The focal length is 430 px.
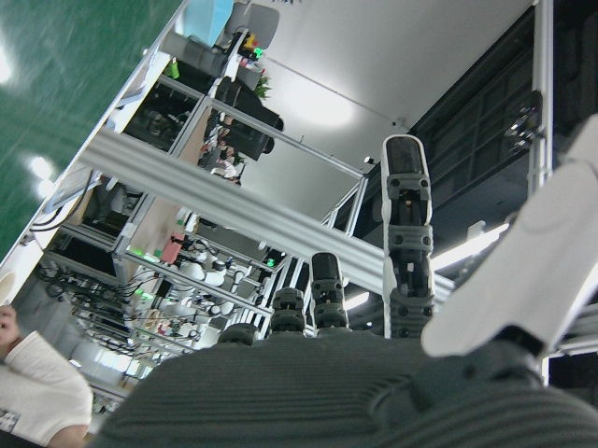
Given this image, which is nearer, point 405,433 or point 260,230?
point 405,433

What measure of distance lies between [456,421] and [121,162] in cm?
57.9

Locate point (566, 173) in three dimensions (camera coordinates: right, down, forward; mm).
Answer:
(46, -9, 75)

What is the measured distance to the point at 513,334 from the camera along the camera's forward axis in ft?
0.23

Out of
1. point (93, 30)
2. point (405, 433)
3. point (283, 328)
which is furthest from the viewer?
point (93, 30)

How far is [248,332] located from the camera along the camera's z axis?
0.580ft

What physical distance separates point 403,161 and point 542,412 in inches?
5.21

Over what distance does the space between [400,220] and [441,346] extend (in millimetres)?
107

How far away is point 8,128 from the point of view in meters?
0.33

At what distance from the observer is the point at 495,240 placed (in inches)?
3.10

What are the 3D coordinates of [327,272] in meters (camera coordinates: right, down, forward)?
(0.015, 0.025, 0.242)

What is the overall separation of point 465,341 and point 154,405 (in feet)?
0.18

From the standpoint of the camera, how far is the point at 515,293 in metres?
0.07

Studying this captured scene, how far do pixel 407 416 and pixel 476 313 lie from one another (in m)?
0.02

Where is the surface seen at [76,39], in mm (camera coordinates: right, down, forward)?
(-187, -157, 360)

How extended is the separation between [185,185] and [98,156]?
0.11m

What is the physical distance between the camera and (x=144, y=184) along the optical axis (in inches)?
22.63

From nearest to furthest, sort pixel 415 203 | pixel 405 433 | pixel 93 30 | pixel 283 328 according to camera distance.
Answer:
pixel 405 433 < pixel 415 203 < pixel 283 328 < pixel 93 30

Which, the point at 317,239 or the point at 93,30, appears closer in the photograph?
the point at 93,30

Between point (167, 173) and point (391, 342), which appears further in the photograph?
point (167, 173)

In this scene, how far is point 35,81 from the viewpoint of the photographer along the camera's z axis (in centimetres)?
33.2

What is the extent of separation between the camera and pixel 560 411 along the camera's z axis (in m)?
0.06

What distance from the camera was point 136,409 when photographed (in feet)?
0.25
